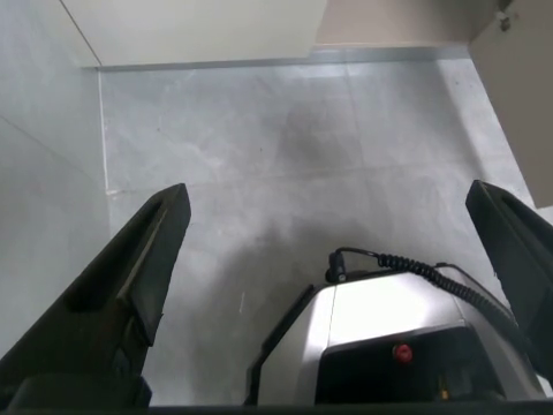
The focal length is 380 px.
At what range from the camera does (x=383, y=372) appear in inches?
21.94

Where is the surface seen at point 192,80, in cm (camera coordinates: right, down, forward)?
(-18.9, -28.9, 87.2)

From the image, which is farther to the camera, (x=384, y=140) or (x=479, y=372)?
(x=384, y=140)

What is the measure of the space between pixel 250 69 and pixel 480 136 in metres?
0.604

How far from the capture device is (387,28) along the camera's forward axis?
2.640 feet

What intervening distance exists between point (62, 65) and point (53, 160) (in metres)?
0.180

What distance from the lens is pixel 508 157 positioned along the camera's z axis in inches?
36.77

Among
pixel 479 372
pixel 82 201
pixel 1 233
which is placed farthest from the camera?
pixel 82 201

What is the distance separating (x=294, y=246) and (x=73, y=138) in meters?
0.468

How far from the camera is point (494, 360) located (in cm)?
58.3

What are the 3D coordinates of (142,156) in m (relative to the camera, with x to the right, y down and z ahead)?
(-0.287, -0.110, 0.831)

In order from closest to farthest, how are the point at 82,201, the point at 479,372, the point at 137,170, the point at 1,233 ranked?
1. the point at 1,233
2. the point at 479,372
3. the point at 82,201
4. the point at 137,170

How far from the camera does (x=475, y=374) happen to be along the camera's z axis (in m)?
0.576

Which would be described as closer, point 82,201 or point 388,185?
point 82,201

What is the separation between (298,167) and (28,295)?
56.3 cm

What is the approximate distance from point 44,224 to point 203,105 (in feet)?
1.432

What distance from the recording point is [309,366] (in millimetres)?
546

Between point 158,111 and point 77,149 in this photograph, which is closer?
point 77,149

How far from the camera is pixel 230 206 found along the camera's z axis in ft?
2.735

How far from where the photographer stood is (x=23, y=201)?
1.662ft

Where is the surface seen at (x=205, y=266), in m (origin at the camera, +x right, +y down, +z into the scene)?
(-0.149, 0.125, 0.808)

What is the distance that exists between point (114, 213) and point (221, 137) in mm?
278

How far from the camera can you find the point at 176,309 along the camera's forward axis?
2.568 ft
